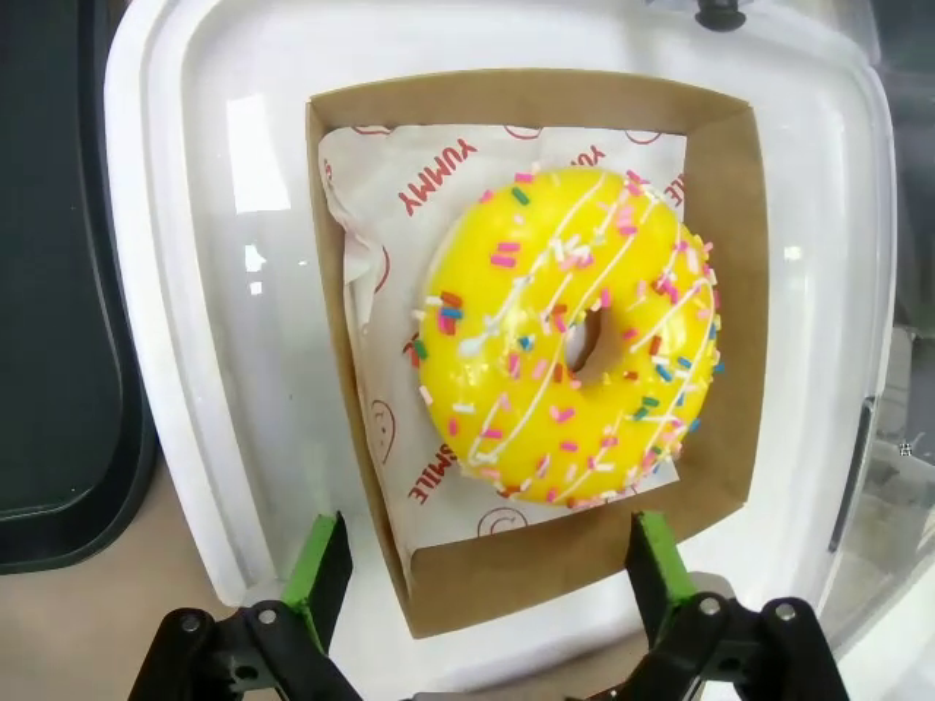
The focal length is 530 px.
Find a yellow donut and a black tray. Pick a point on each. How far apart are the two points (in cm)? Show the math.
Yellow donut: pixel (557, 247), depth ≈ 11.4 cm
Black tray: pixel (76, 422), depth ≈ 12.0 cm
Difference in the image plane ≈ 13.8 cm
Depth difference = 12.0 - 11.4 = 0.6 cm
Total distance = sqrt(difference in the image plane^2 + depth difference^2) = sqrt(13.8^2 + 0.6^2) = 13.8 cm
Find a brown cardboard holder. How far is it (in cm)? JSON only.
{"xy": [465, 583], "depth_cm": 14.8}
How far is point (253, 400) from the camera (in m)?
0.129
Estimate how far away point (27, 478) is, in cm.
11.7
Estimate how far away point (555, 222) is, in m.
0.115
